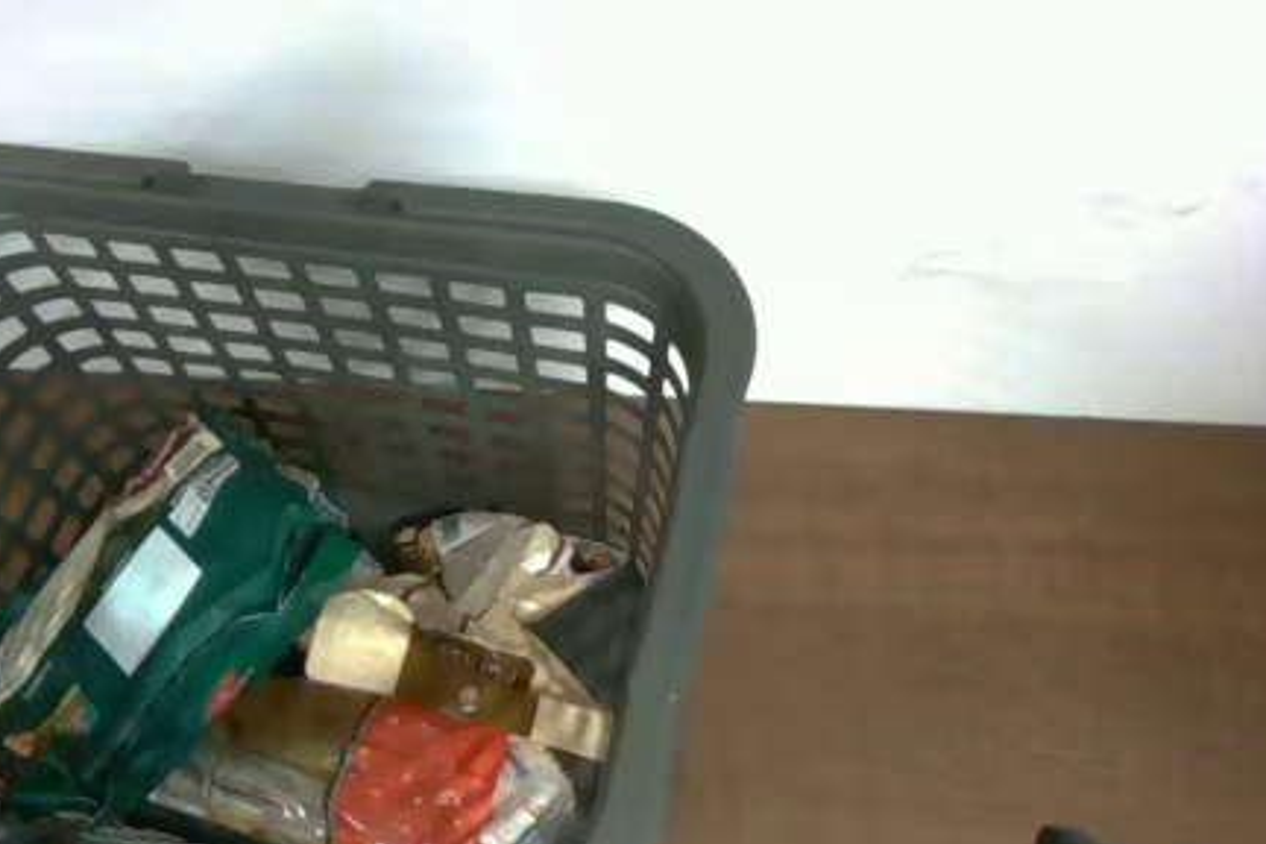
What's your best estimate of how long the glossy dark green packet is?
0.204 metres
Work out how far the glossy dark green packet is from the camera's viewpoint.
0.443 metres
